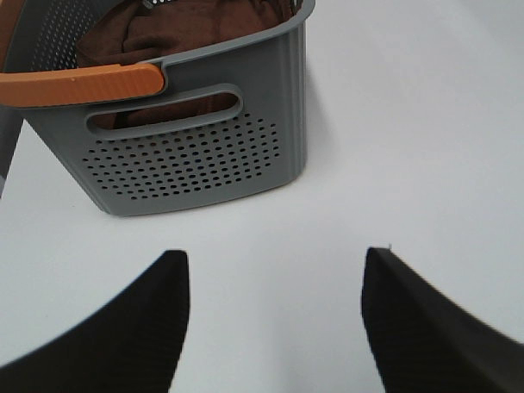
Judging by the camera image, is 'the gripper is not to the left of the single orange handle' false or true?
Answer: true
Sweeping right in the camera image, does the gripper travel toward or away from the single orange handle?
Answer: away from
